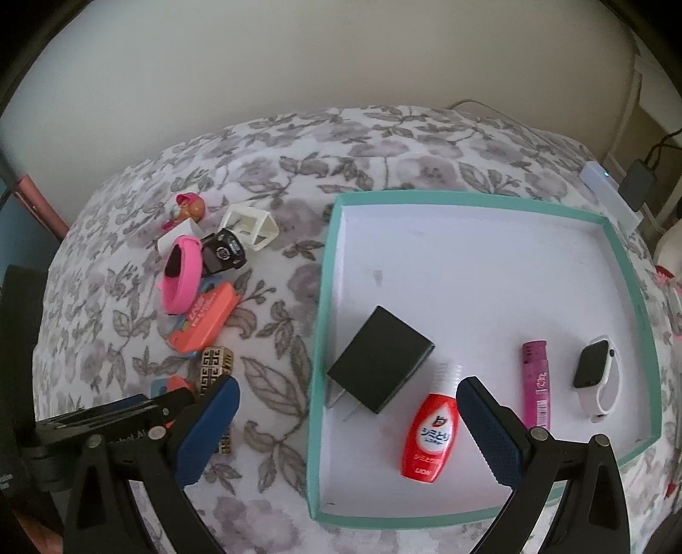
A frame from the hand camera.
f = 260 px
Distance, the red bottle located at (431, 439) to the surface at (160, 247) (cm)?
27cm
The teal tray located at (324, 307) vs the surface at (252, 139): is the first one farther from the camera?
no
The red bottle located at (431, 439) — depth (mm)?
125mm
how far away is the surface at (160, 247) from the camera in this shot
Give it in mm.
204mm
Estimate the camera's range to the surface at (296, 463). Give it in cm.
15cm
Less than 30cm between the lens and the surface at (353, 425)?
yes
